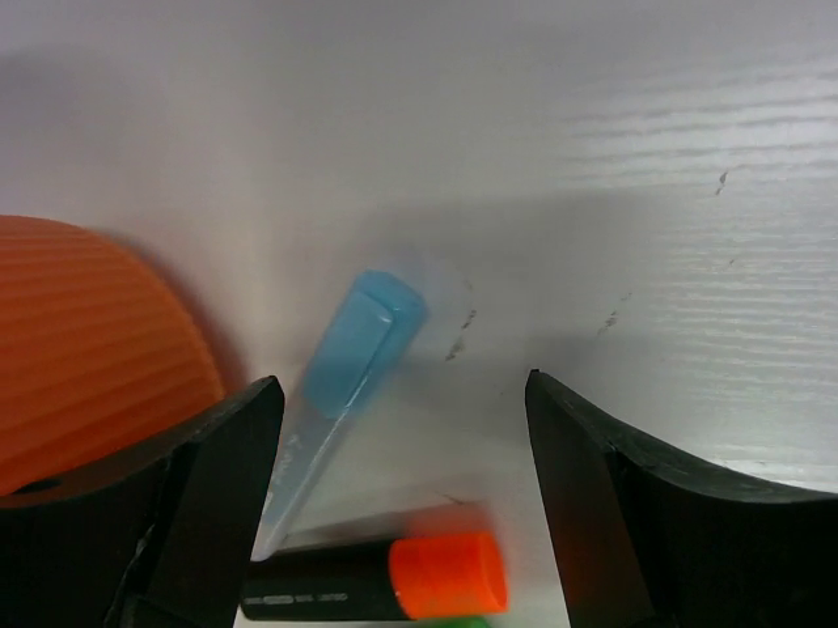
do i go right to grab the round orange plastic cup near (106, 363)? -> no
